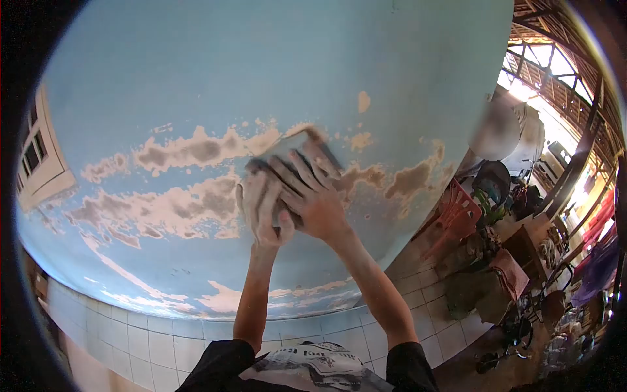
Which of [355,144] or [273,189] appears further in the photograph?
[355,144]

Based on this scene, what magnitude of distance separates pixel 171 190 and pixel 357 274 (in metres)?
0.357

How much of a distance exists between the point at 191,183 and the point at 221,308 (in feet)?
2.809

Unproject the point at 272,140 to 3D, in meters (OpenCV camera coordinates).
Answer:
(-0.071, -0.082, 0.259)

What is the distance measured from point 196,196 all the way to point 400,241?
572 millimetres

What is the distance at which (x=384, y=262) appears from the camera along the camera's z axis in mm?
695

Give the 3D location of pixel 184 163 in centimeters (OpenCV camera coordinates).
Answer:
(-20.9, -5.5, 24.4)

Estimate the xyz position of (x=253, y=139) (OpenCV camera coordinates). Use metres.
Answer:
(-0.096, -0.083, 0.250)

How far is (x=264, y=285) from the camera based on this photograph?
0.351 m

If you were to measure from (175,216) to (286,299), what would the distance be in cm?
65.4

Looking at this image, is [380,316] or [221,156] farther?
[380,316]

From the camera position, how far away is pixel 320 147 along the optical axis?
0.914ft

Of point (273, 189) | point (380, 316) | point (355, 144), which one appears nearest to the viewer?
point (273, 189)

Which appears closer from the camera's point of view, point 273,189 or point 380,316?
point 273,189

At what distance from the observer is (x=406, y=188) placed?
409 millimetres

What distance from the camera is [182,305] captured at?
776 mm

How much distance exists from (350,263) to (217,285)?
0.534m

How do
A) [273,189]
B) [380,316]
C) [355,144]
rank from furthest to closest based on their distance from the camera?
[380,316]
[355,144]
[273,189]

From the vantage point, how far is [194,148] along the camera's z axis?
0.231 metres

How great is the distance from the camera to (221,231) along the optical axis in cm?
38.1

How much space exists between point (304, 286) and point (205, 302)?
0.516 metres

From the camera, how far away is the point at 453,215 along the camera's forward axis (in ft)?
4.598

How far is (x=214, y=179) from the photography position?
284 millimetres
